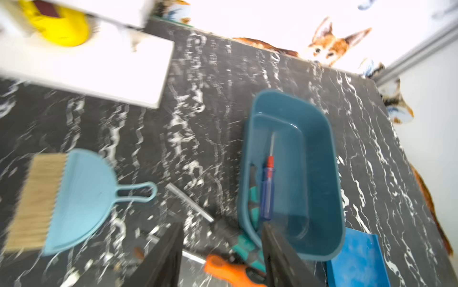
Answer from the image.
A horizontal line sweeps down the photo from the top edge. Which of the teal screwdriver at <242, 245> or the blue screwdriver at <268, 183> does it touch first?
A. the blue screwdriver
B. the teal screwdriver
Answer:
A.
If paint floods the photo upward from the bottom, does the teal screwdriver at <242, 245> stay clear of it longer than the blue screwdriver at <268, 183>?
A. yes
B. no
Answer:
B.
